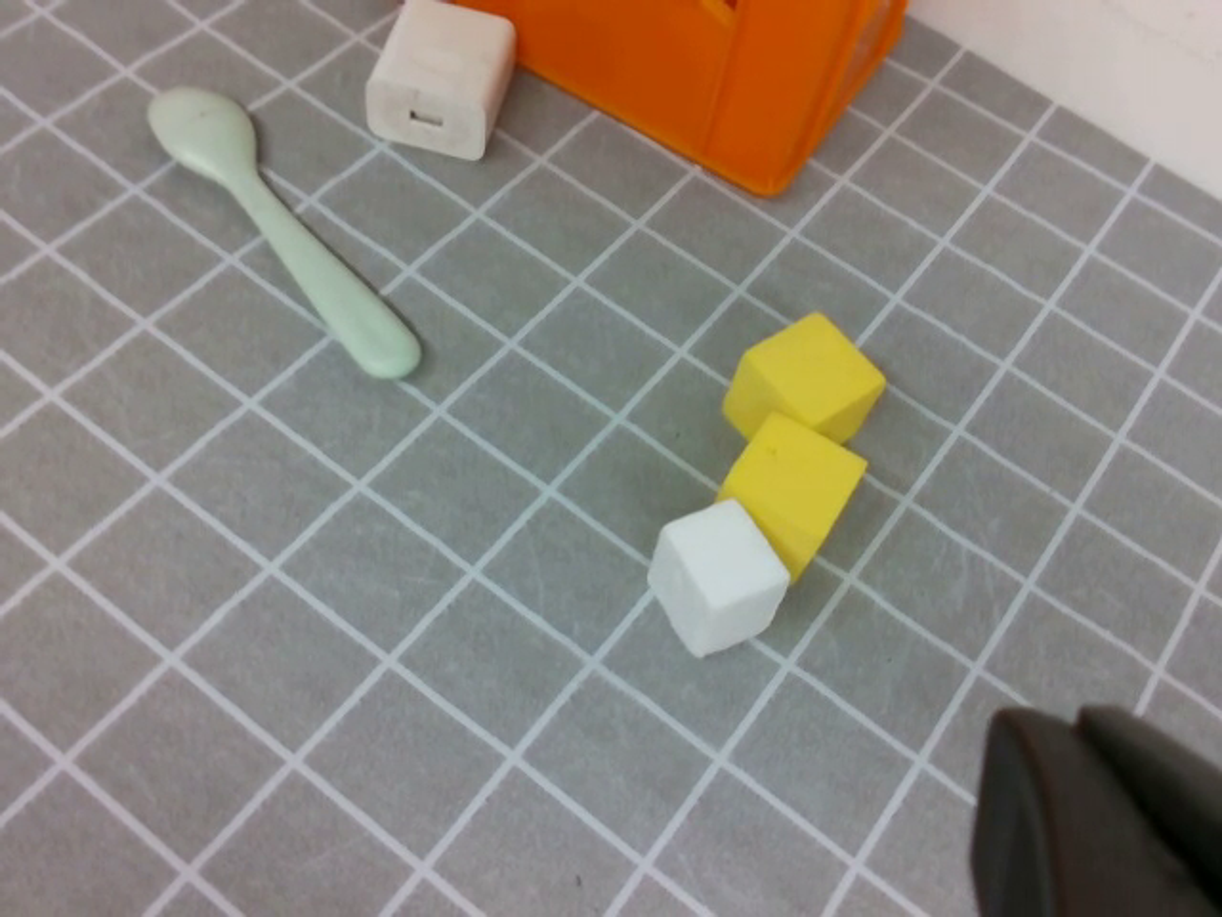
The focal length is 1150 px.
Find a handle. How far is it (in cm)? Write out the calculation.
Location: (363, 323)
Edge pixels: (306, 294), (341, 261)
Apparent size = sqrt((341 - 306)**2 + (294 - 261)**2) = 48 px
True size ~ 1.9 cm
Depth = focal length * true size / apparent size = 1150 * 1.9 / 48 = 45.5 cm
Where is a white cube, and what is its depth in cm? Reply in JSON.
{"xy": [718, 581], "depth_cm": 34.4}
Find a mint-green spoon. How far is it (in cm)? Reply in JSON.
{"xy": [201, 125], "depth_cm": 45.2}
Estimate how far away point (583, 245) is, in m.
0.46
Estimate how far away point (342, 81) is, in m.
0.48
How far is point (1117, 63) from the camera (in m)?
0.51
